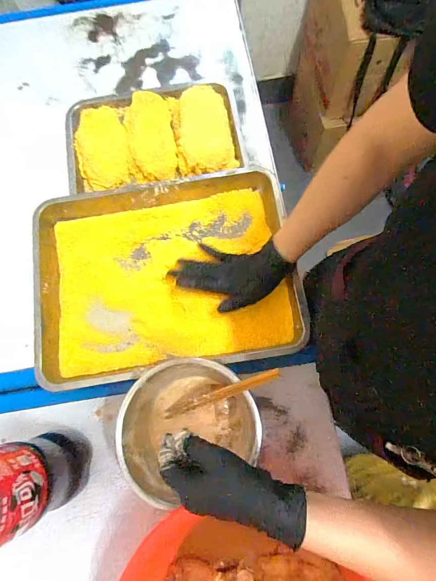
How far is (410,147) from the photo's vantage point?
1.202 feet

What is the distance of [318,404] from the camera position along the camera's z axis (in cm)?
51.8

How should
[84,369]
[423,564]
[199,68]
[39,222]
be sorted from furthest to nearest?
1. [199,68]
2. [39,222]
3. [84,369]
4. [423,564]

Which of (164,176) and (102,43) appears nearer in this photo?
(164,176)

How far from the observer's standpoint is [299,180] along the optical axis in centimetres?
172.8

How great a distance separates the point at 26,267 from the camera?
0.668 m

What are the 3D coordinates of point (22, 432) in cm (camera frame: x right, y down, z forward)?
(-32.8, 23.9, 53.4)

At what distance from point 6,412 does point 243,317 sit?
1.436 ft

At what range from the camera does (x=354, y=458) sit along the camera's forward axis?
1.518ft

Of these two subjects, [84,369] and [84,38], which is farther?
[84,38]

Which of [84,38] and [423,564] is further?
[84,38]

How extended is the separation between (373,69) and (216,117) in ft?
2.796

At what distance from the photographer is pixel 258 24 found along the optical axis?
148.8 centimetres

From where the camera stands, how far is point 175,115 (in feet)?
2.227

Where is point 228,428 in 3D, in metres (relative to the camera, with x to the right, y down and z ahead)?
(0.017, 0.221, 0.499)

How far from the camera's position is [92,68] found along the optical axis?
0.762 m

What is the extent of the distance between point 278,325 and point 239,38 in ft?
2.290

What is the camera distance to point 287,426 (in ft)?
1.688

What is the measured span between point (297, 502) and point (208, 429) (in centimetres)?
23.9

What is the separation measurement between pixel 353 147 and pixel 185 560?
1.987ft

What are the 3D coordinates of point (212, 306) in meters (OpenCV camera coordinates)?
(-0.009, 0.027, 0.542)

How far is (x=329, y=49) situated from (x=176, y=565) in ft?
5.459

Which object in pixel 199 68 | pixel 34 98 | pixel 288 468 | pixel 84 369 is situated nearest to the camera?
pixel 288 468
